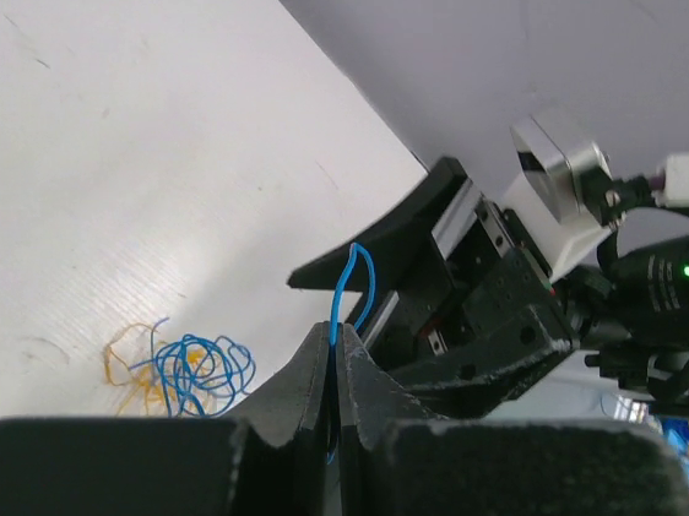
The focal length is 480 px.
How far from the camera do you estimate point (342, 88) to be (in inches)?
25.97

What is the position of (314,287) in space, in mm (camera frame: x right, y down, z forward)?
(-19, 19, 309)

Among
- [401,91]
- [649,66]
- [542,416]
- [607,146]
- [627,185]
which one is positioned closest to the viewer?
[627,185]

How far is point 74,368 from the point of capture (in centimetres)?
42.3

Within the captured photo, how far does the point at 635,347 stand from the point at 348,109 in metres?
0.472

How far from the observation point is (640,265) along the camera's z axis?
259mm

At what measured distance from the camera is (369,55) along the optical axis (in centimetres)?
68.2

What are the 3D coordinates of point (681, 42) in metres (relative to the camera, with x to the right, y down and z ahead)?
(0.343, -0.220, 0.498)

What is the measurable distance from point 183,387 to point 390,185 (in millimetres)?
379

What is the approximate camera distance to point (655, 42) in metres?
0.509

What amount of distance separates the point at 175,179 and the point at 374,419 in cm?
48.4

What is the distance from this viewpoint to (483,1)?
56.2cm

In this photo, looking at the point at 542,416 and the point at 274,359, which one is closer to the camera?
the point at 274,359

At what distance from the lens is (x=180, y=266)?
1.620 feet

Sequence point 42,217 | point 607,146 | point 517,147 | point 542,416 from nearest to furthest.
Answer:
1. point 517,147
2. point 42,217
3. point 607,146
4. point 542,416

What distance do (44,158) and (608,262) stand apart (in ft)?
1.552

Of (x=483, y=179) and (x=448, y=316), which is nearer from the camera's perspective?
(x=448, y=316)

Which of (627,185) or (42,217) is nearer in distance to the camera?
(627,185)

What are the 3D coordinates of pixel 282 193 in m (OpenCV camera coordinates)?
(-0.074, -0.077, 0.577)

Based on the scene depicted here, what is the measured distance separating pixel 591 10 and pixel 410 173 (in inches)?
11.17

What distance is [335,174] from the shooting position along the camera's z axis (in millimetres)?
624

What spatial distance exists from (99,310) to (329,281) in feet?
0.855

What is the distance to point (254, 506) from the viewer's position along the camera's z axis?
3.7 cm
